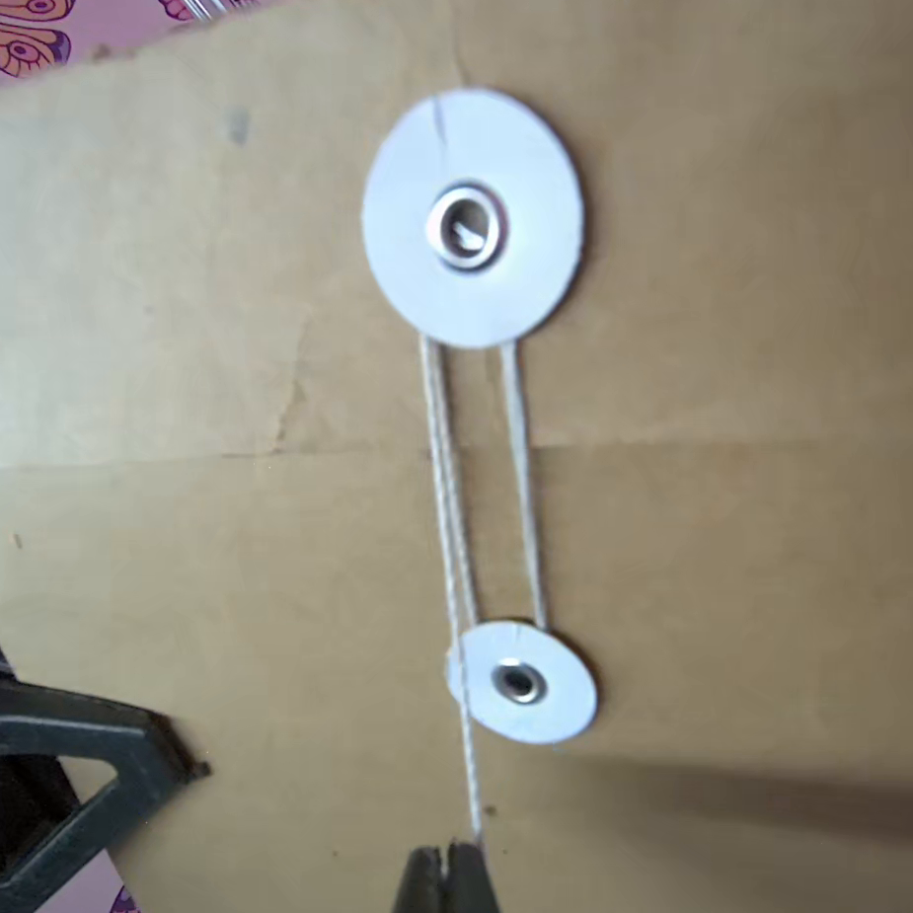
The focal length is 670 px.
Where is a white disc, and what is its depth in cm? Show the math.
Position in the image: (468, 139)
Opposite edges: (362, 218), (582, 218)
Span in the image = 582 - 362 = 220 px
Physical span ~ 2.4 cm
Depth = focal length * physical span / span in the image = 670 * 2.4 / 220 = 7.3 cm
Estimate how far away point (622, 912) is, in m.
0.119
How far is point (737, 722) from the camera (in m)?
0.091
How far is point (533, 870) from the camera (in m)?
0.121
